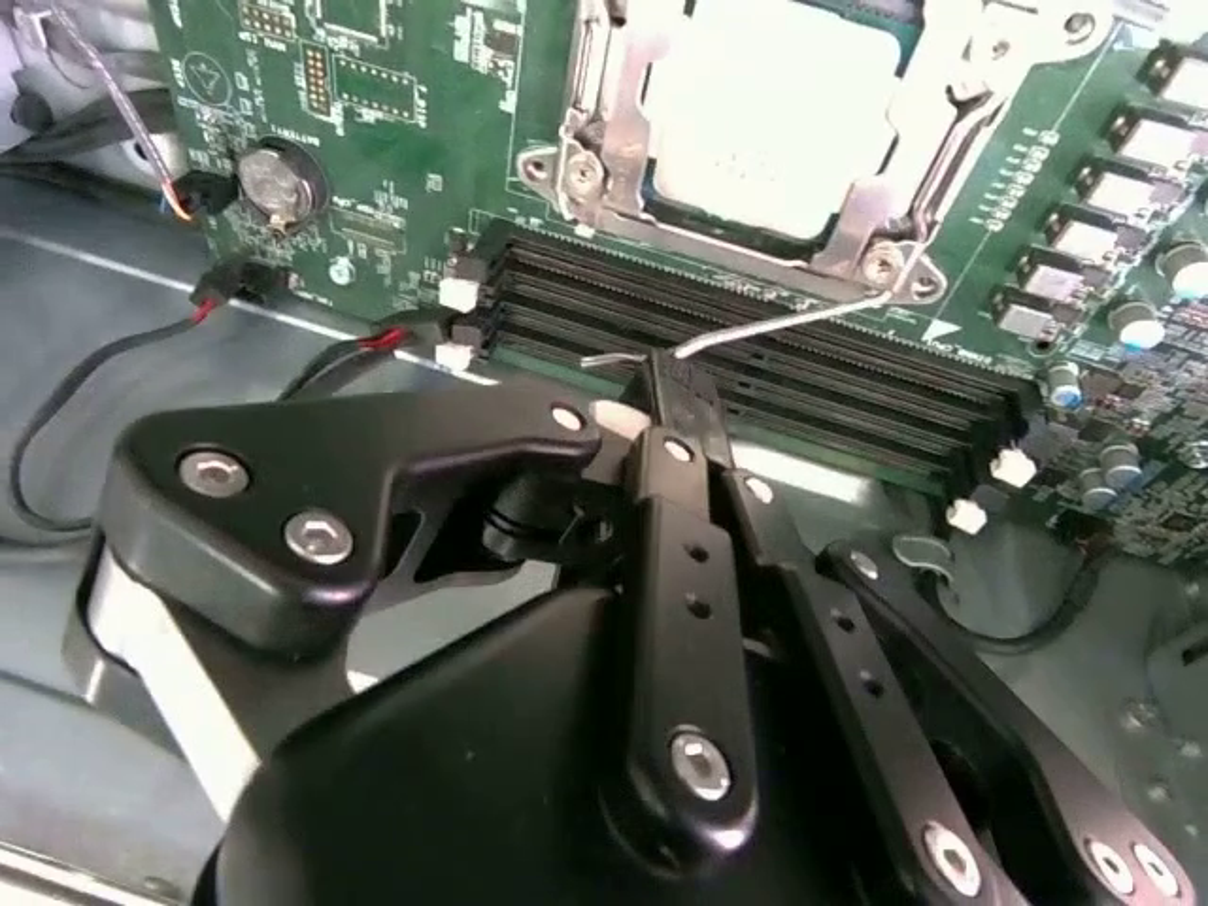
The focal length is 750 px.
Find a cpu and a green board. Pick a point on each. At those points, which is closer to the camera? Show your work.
Cpu: pixel (774, 97), depth ~ 14.3 cm
Green board: pixel (380, 114), depth ~ 17.5 cm
Comparison: 14.3 < 17.5
Closer: cpu
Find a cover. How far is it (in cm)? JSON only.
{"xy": [625, 131], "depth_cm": 15.6}
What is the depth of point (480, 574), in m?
0.110
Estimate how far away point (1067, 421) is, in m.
0.184
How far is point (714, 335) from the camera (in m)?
0.187
